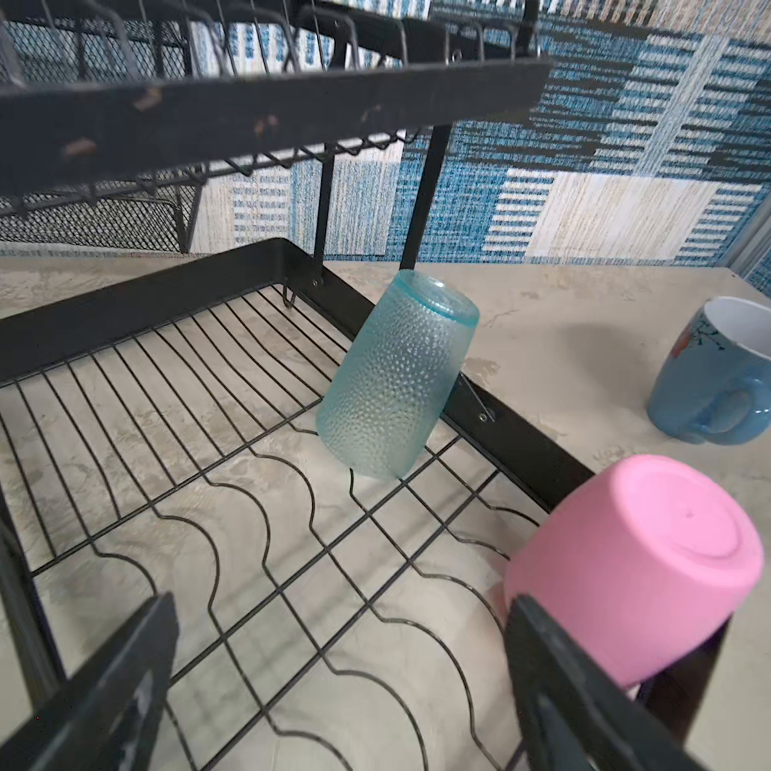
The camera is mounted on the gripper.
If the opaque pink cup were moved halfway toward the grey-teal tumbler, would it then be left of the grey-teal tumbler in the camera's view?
no
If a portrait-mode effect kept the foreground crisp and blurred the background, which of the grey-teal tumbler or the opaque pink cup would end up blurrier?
the grey-teal tumbler
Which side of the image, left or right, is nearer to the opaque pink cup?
right
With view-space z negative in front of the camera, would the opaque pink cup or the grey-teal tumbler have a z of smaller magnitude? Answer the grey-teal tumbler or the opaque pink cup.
the opaque pink cup
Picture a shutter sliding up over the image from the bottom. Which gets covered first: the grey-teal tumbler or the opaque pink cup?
the opaque pink cup
